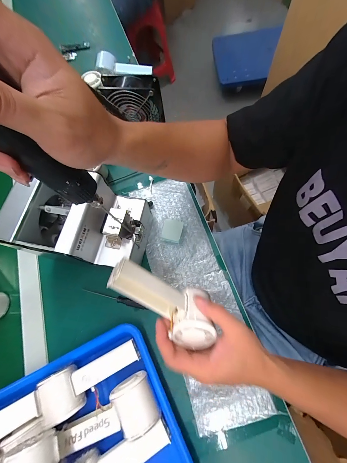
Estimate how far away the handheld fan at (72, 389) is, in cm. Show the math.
Edge pixels: (39, 411), (135, 348)
Real span ≈ 17.4 cm
Span in pixels = √((135 − 39)² + (411 − 348)²) = 115 px
Focal length ≈ 200 px
Distance = focal length × real span ÷ span in pixels = 200 × 17.4 ÷ 115 = 30.3 cm
